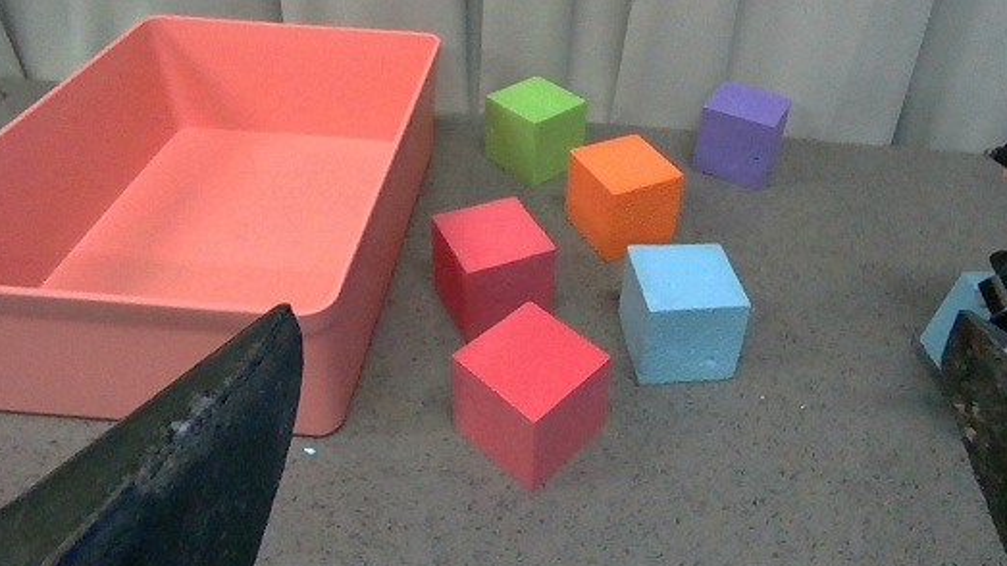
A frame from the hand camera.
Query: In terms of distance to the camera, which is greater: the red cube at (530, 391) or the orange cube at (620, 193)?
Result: The orange cube
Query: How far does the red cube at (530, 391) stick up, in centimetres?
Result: 5.9 centimeters
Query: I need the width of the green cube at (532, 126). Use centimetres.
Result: 8.2 centimeters
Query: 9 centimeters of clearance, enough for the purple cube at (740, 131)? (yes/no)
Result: Yes
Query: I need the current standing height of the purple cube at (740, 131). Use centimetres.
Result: 6.4 centimeters
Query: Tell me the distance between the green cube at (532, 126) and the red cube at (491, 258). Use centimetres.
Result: 17.3 centimeters
